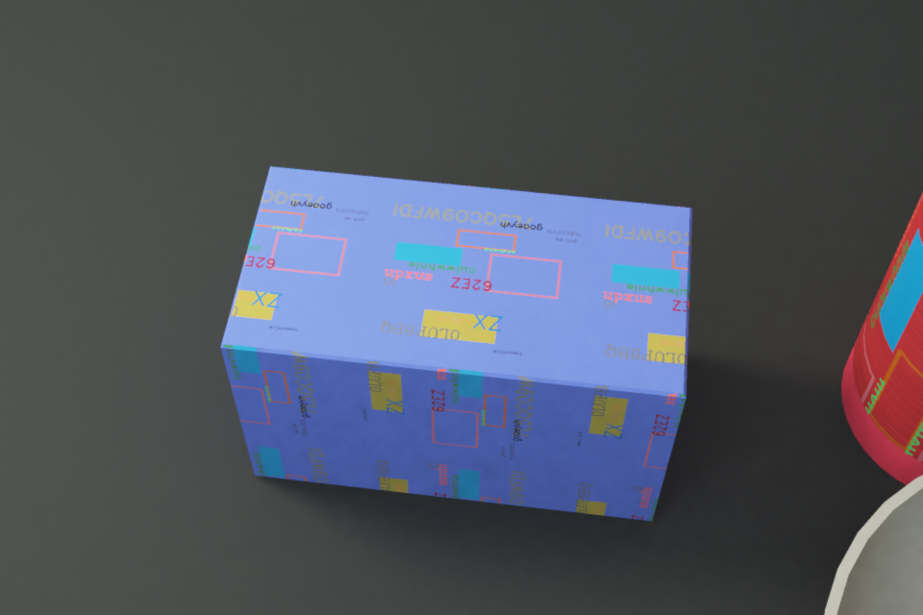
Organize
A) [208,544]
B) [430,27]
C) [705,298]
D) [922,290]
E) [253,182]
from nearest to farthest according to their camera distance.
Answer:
[922,290] < [208,544] < [705,298] < [253,182] < [430,27]

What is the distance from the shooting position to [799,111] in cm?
49.2

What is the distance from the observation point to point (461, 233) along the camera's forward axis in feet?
1.201

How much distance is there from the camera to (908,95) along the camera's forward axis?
49.7 cm

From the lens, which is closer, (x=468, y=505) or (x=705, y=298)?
(x=468, y=505)

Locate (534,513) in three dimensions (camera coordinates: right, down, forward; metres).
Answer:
(0.022, 0.062, 0.397)

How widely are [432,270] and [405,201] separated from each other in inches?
1.00

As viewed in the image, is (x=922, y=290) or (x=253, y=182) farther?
(x=253, y=182)

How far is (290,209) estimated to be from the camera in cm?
37.1

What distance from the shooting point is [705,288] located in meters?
0.445

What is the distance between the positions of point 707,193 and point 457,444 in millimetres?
153

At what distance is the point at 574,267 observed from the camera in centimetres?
35.9

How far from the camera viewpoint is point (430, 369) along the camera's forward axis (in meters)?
0.341

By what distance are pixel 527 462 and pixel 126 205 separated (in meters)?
0.182

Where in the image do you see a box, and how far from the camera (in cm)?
(462,341), 34.5 cm

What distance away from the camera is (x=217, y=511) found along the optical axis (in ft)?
1.304

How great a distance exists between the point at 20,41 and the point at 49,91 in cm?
3.1

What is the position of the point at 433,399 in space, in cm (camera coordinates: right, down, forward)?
(-0.8, 2.4, 35.3)
